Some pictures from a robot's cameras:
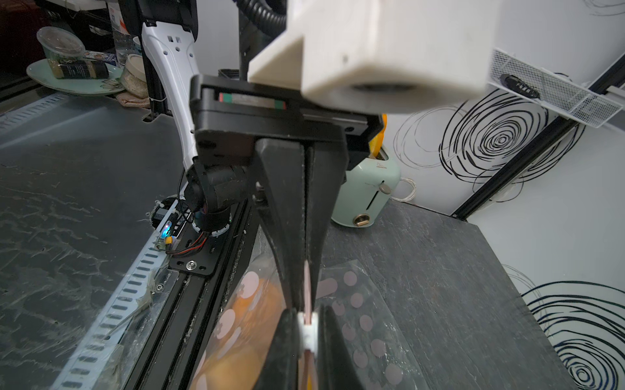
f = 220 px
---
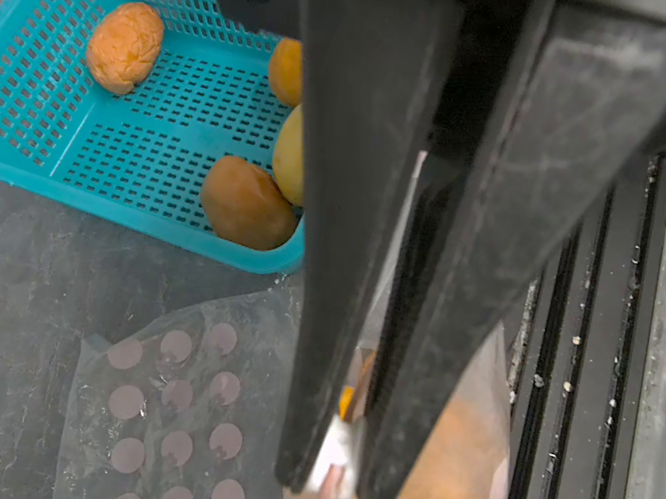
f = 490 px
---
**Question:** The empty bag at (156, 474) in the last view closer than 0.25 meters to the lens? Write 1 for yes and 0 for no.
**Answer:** 0

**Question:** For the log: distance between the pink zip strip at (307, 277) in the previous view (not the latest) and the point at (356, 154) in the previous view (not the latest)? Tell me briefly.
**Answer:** Close to 0.076 meters.

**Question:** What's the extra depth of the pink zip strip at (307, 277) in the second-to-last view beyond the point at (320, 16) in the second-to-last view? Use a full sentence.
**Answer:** The pink zip strip at (307, 277) in the second-to-last view sits 0.054 meters further back.

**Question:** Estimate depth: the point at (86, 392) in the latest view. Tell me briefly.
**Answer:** About 0.390 meters from the camera.

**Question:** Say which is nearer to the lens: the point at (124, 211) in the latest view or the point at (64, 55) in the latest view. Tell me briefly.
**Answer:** It's the point at (124, 211) in the latest view.

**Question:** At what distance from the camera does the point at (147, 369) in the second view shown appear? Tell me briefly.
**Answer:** Approximately 0.390 meters.

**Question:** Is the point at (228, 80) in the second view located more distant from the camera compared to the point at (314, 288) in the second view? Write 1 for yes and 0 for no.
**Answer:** 1

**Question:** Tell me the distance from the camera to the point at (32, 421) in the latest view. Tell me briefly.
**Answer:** 0.388 meters.

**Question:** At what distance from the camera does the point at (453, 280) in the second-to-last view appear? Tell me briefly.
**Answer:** Looks like 0.529 meters.

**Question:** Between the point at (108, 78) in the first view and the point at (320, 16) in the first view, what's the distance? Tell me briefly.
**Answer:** It's about 0.816 meters.

